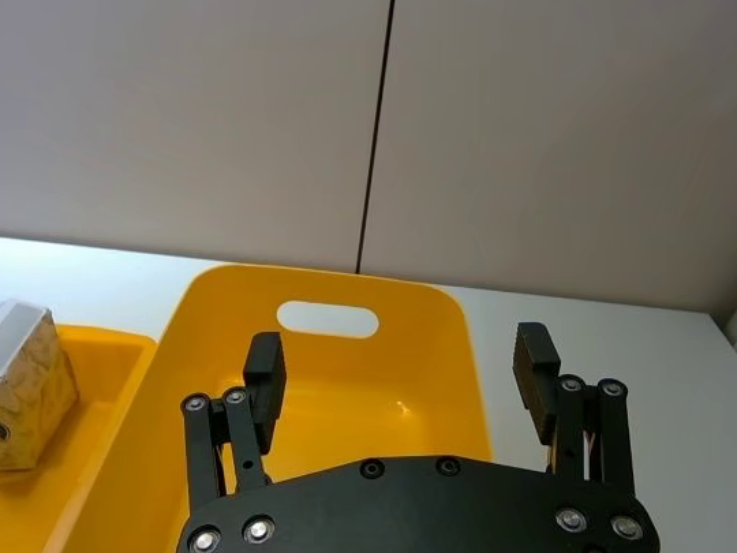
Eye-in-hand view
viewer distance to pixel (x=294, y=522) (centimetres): 10.9
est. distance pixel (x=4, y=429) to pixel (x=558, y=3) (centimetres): 50.4
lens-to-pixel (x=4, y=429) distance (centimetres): 34.2
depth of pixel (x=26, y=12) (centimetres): 46.3
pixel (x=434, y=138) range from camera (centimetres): 50.9
